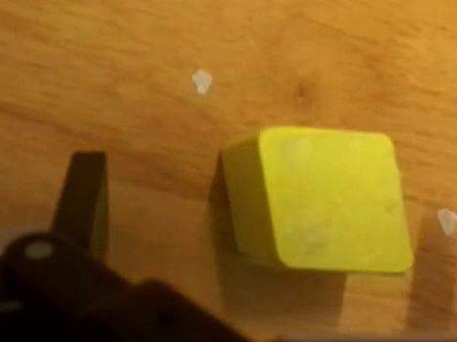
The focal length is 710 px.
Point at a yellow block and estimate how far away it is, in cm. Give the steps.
Position in the image: (313, 183)
Edge pixels: (228, 196), (402, 201)
Apparent size = √((402 − 228)² + (201 − 196)²) = 174 px
Actual size ≈ 4.2 cm
Distance from the camera = focal length × actual size ÷ apparent size = 710 × 4.2 ÷ 174 = 17.1 cm
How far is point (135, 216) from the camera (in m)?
0.181
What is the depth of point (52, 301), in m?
0.101
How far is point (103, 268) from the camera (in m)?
0.109
